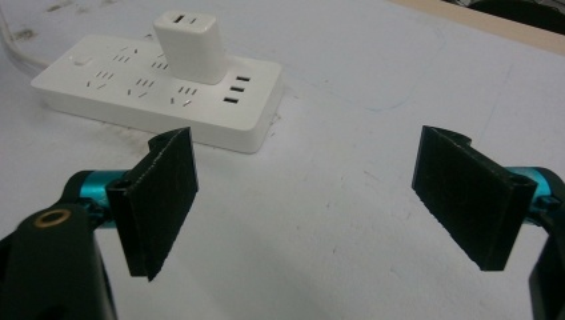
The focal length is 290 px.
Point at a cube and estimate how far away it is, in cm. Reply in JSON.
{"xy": [189, 46], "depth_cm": 22.2}
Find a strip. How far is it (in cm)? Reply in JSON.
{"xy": [133, 86], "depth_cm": 25.1}
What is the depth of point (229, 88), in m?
0.246
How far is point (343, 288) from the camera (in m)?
0.179
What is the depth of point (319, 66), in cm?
30.9
